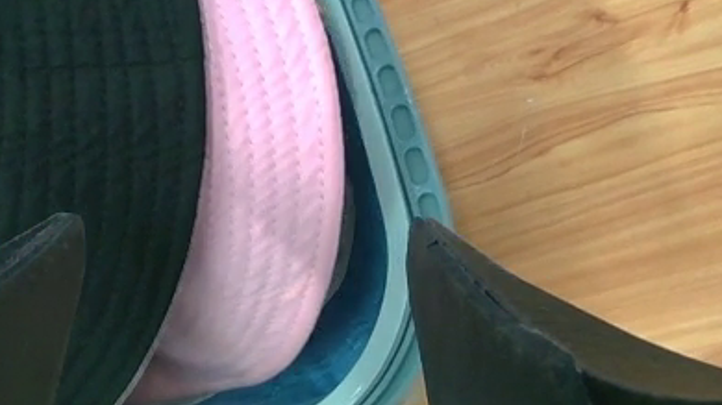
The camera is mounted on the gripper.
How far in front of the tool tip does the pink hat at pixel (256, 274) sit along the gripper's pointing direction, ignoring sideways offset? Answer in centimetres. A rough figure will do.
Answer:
Around 3 centimetres forward.
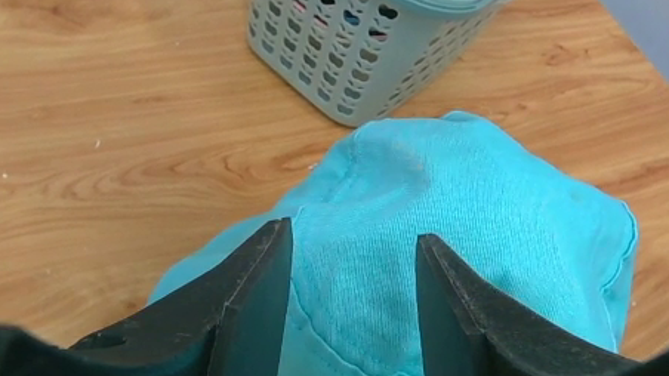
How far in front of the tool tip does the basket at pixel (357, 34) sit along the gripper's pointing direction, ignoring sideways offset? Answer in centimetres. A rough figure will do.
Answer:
Around 26 centimetres forward.
